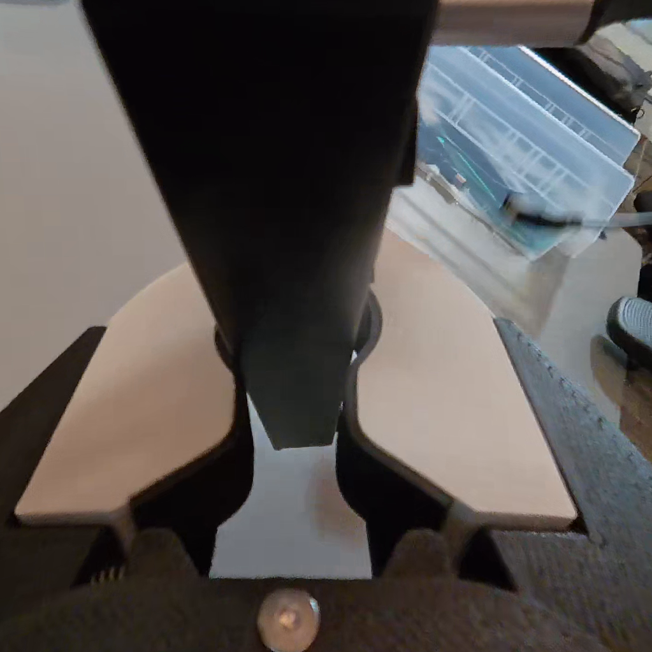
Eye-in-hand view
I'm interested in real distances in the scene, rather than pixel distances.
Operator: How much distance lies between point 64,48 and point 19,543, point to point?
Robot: 34.4 centimeters.
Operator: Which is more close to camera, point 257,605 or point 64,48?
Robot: Point 257,605.
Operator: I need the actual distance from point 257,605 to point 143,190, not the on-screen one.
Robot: 25.0 centimeters.
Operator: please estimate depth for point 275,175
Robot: 5.0 centimeters.
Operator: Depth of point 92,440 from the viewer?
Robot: 7.3 centimeters.
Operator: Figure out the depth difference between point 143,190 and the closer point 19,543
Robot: 20.2 centimeters.
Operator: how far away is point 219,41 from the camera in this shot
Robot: 3.7 centimeters.
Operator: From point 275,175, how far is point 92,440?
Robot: 4.8 centimeters.
